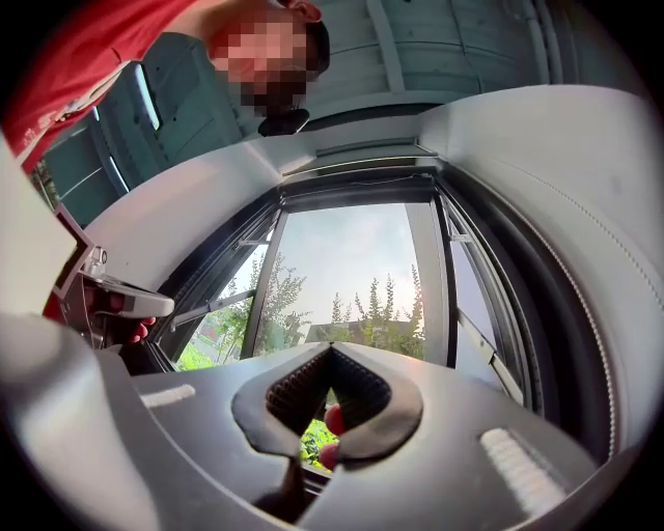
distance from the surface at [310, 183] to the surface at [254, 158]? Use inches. 10.5 in
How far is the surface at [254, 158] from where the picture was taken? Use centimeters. 55.4 cm
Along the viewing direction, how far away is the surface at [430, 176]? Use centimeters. 47.1 cm
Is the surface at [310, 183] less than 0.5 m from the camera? nope
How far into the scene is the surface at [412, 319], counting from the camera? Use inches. 16.7 in
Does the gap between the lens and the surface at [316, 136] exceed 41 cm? yep
